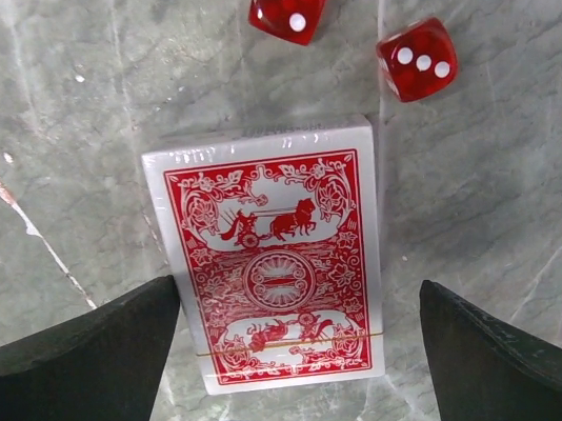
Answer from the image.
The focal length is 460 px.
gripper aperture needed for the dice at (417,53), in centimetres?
1.9 centimetres

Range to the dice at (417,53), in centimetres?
11.9 centimetres

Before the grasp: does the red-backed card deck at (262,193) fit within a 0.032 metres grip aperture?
no

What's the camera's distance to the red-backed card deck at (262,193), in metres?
0.131 metres

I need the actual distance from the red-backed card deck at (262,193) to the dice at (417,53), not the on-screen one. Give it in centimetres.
5.6 centimetres

